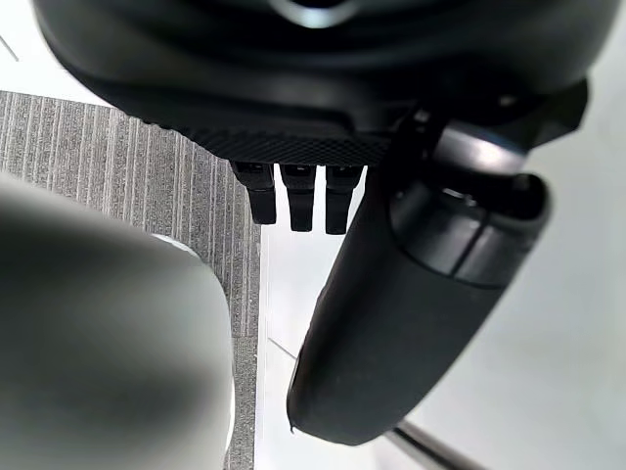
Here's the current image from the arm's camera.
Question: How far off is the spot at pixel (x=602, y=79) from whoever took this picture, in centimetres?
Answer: around 7.1 centimetres

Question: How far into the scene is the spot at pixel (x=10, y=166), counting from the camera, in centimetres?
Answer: around 48.8 centimetres

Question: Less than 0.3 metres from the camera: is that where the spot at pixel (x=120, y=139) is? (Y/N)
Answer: N

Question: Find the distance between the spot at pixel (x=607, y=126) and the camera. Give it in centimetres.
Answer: around 7.1 centimetres

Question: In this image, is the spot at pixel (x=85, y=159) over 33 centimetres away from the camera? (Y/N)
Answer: Y

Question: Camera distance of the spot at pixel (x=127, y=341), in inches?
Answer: around 4.8 inches

